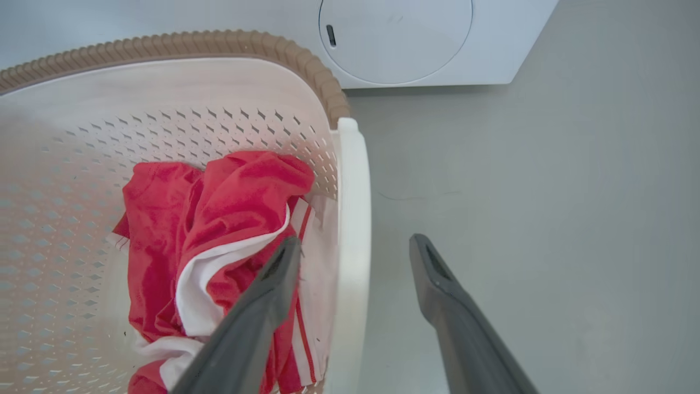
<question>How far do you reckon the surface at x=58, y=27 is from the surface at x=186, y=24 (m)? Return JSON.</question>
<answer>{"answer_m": 0.094}</answer>
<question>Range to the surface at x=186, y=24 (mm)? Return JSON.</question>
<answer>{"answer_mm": 199}</answer>
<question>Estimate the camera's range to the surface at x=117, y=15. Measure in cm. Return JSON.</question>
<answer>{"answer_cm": 18.5}</answer>
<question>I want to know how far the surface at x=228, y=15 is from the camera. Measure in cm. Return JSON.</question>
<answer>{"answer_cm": 19.6}</answer>
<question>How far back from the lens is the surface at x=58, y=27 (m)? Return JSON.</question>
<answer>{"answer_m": 0.185}</answer>
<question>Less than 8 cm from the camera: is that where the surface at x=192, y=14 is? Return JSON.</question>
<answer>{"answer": false}</answer>
